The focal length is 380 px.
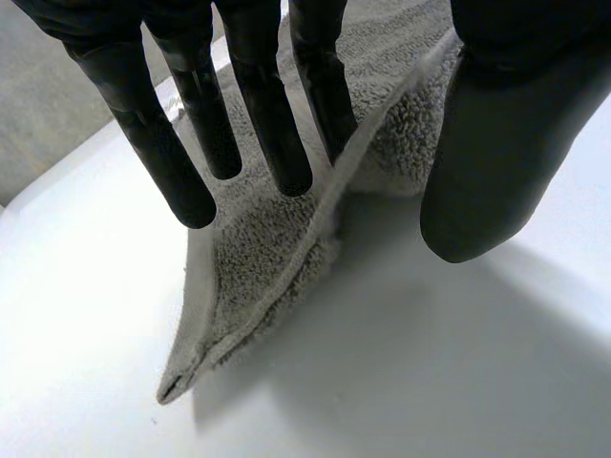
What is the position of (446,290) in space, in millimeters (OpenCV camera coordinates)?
(66, 28, 176)

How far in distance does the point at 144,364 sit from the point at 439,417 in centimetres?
17.3

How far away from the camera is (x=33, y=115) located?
58.4 cm

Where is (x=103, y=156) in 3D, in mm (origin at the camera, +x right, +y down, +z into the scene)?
(-260, -98, 478)

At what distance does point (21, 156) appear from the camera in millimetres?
602

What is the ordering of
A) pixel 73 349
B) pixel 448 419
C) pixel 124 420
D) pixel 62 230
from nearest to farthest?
pixel 448 419 → pixel 124 420 → pixel 73 349 → pixel 62 230

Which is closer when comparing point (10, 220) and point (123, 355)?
point (123, 355)

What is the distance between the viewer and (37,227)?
1.400 feet

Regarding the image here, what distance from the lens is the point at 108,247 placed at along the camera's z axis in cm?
32.2

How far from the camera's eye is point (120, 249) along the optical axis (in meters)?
0.314

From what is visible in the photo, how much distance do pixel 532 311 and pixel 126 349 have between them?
0.764 feet

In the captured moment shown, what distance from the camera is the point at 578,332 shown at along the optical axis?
0.479ft

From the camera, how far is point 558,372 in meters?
0.141

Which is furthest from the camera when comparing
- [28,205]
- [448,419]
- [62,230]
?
[28,205]

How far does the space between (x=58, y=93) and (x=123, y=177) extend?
31.6 centimetres

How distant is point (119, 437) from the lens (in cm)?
20.4

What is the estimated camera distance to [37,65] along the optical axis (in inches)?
22.03

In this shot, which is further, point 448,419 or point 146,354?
point 146,354

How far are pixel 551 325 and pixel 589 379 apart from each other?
0.87 inches

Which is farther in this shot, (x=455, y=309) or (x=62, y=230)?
(x=62, y=230)

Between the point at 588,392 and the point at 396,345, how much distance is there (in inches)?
2.79

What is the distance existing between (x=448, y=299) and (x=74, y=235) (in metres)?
0.349

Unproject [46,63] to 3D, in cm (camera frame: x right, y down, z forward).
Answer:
(-39.4, -25.6, 56.2)
